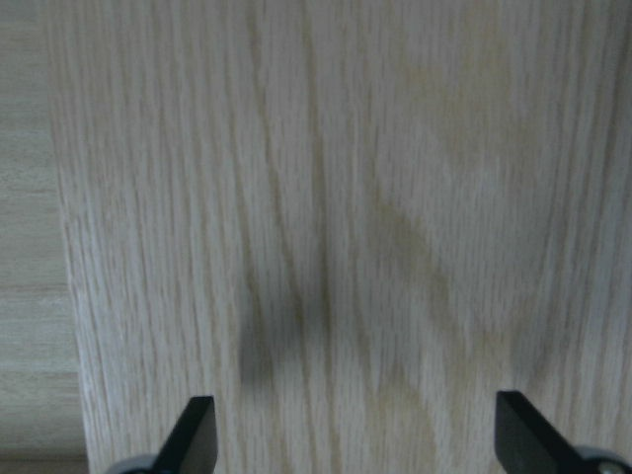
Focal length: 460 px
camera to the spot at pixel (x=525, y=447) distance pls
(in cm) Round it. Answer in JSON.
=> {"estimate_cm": 12}
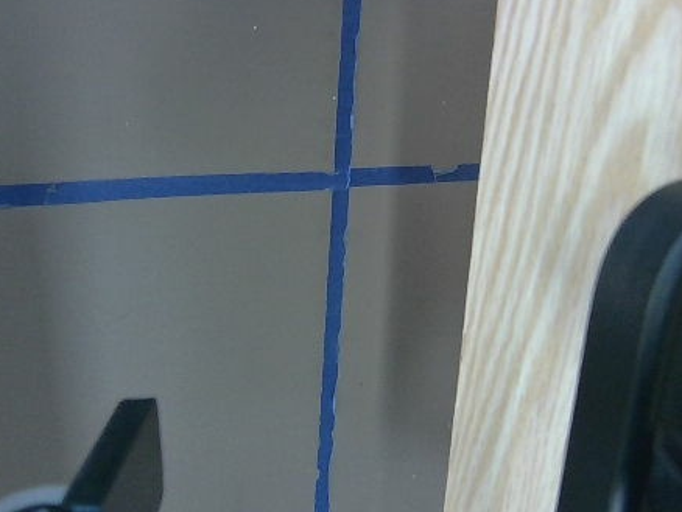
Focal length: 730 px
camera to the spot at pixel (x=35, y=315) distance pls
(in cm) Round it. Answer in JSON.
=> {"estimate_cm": 33}
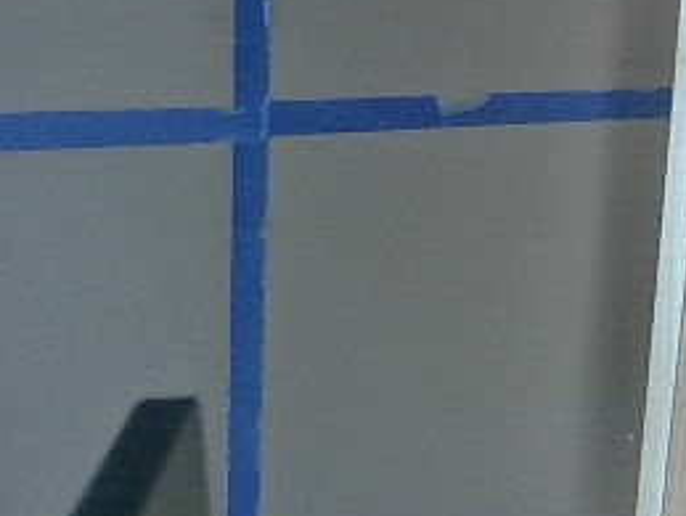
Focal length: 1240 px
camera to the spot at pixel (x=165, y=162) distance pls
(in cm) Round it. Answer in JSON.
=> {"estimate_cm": 33}
